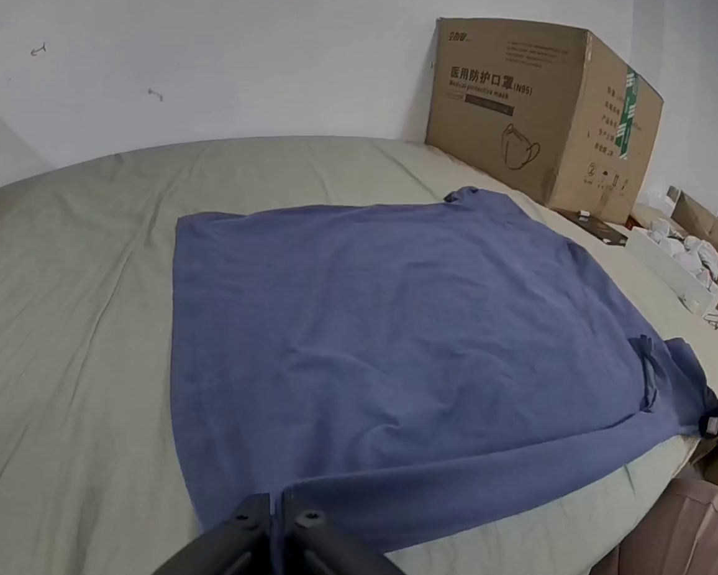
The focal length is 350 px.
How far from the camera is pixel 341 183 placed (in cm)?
66.1

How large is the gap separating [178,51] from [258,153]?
0.43 meters

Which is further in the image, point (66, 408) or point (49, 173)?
point (49, 173)

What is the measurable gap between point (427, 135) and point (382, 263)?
1066 mm

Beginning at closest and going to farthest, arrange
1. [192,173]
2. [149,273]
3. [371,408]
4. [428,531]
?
[428,531], [371,408], [149,273], [192,173]

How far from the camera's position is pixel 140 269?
34.3 centimetres

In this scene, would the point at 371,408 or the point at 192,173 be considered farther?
the point at 192,173

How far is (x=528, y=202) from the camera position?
0.84 m

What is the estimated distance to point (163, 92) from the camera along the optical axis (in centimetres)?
83.3

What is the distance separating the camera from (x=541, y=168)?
2.801 ft

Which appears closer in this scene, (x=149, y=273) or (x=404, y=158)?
(x=149, y=273)

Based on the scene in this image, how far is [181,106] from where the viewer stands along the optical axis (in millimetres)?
881

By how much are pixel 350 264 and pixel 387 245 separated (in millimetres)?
70

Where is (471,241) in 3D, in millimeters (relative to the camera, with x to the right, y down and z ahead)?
(155, -65, 475)

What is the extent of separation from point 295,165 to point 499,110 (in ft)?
2.12

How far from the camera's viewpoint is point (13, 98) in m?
0.59

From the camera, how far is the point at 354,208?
20.25 inches

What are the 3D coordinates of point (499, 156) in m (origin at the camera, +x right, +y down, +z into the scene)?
(0.425, -0.392, 0.983)

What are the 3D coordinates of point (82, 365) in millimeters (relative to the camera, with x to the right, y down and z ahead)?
(-222, 57, 220)

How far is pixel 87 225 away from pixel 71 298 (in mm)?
214

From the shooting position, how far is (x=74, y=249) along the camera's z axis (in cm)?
36.9

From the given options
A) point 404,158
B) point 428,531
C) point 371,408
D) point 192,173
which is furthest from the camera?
point 404,158

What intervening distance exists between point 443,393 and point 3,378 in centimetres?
37.1
